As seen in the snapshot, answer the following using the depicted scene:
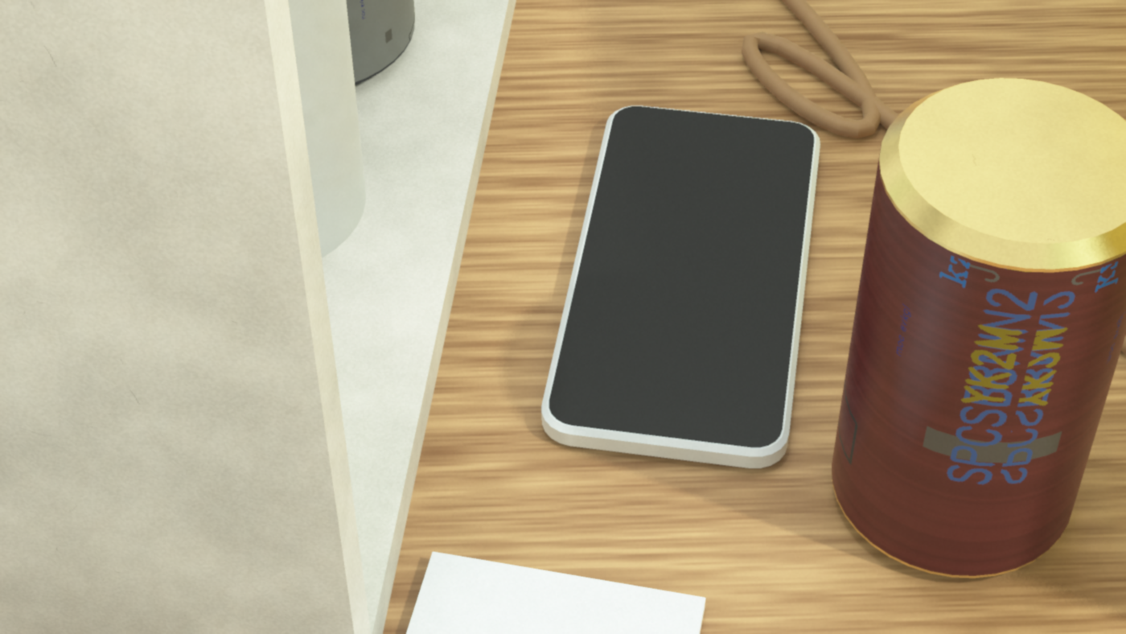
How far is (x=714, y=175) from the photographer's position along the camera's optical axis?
0.61 metres

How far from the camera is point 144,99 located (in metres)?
0.34

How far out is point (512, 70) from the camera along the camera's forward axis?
65.6 cm

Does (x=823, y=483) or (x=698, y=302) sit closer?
(x=823, y=483)

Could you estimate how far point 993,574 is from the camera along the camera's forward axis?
50.0 cm

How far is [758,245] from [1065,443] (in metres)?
0.14

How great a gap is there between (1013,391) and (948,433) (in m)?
0.02

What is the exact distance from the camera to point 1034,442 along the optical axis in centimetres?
46.2

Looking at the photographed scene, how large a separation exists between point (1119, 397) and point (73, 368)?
12.09 inches

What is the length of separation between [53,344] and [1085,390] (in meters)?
0.24

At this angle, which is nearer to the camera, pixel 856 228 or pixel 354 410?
pixel 354 410

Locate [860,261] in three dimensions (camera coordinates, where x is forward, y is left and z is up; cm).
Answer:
(59.0, -9.2, 1.7)

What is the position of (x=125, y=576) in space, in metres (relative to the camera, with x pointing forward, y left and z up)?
(0.442, 0.102, -0.060)

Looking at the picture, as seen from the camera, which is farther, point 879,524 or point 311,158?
point 311,158

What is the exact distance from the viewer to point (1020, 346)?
17.19 inches

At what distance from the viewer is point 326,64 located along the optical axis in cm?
52.9

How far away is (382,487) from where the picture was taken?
51.0cm
